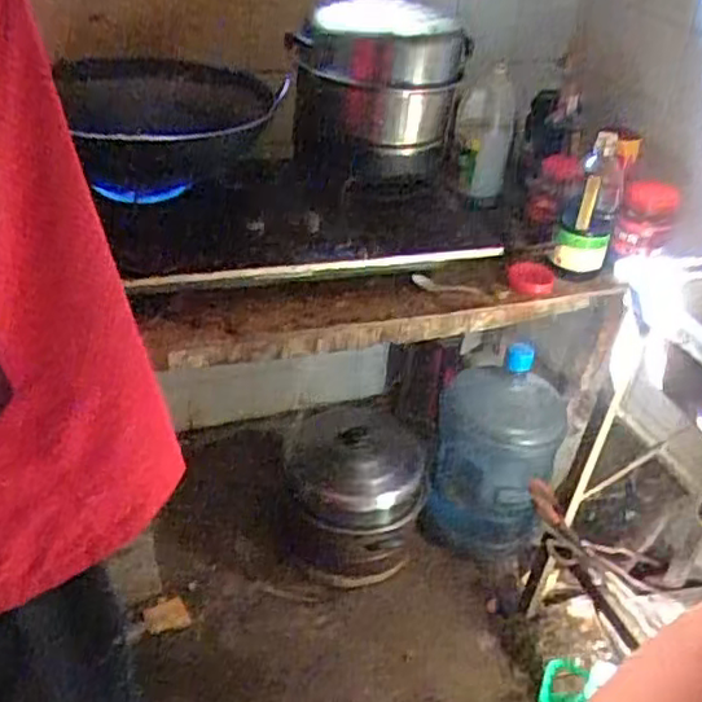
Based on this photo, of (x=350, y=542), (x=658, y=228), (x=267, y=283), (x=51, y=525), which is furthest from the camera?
(x=350, y=542)

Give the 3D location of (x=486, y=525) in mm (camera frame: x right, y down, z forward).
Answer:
(297, 383, 1742)

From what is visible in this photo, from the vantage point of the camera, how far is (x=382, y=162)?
1392 mm

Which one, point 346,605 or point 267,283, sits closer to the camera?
point 267,283

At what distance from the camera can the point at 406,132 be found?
1.326 metres

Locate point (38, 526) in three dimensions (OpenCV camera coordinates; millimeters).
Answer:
(-255, 143, 638)

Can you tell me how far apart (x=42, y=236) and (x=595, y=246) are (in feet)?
3.675

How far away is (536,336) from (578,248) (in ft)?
1.856

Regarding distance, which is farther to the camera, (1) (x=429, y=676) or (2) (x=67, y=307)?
(1) (x=429, y=676)

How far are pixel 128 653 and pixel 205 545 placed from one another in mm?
268

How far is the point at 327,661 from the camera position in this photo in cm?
160.6

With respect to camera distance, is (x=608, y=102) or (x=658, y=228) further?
(x=608, y=102)

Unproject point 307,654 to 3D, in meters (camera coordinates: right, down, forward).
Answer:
(-0.089, 0.626, 1.620)

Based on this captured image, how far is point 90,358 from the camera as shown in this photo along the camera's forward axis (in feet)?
2.224

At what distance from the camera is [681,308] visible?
1.246 m

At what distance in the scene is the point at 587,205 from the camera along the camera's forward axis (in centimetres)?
144.0

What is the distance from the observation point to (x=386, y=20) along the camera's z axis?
1.291 metres

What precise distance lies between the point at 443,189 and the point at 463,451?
22.49 inches

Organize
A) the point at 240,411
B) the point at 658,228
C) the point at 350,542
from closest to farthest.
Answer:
the point at 658,228 → the point at 350,542 → the point at 240,411

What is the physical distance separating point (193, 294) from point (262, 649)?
2.602 feet

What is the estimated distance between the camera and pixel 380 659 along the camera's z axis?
1.613 metres

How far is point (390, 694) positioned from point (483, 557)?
1.273ft

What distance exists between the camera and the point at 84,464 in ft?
2.175
